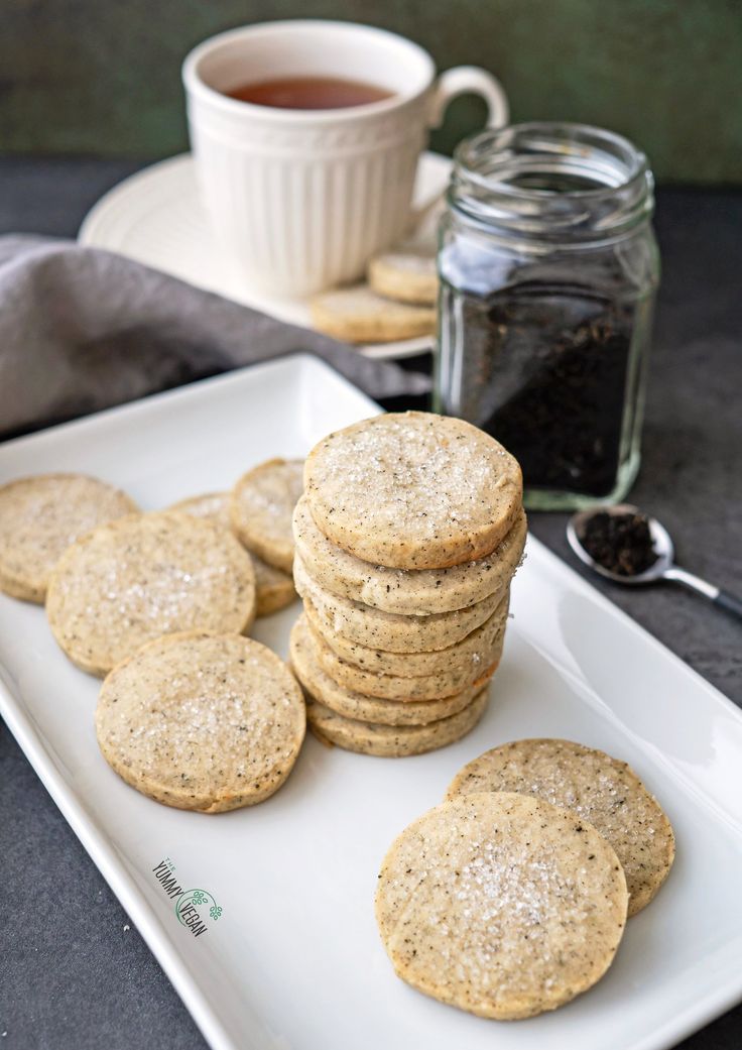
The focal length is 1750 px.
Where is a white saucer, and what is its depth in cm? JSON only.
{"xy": [188, 244], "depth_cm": 63.1}
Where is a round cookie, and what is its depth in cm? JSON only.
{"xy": [502, 904], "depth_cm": 38.9}
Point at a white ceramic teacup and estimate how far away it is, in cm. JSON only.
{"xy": [315, 155], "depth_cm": 56.0}
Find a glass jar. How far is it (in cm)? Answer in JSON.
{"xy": [551, 306], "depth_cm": 49.1}
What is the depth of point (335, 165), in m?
0.564
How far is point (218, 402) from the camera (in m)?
0.541
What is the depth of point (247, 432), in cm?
54.0
